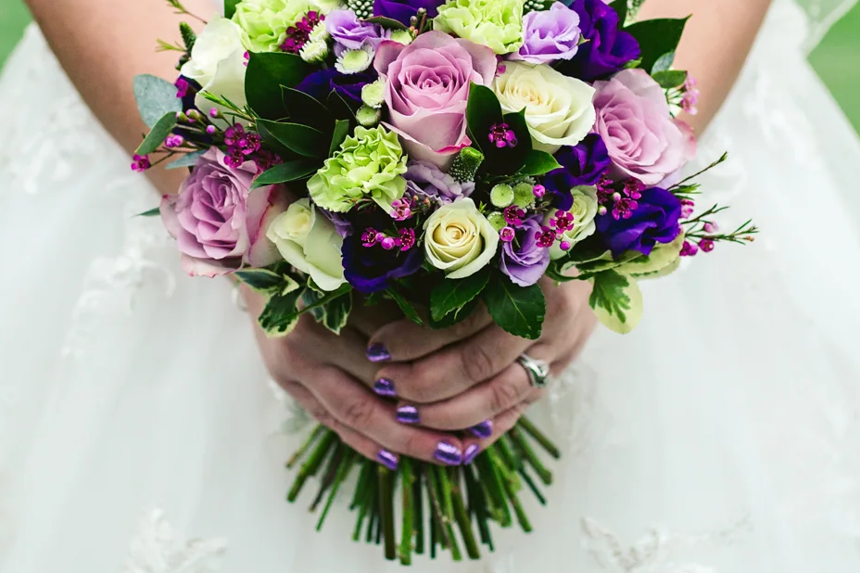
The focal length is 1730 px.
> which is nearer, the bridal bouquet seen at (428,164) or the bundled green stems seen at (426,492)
the bridal bouquet
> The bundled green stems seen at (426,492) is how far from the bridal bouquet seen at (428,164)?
20.6 cm
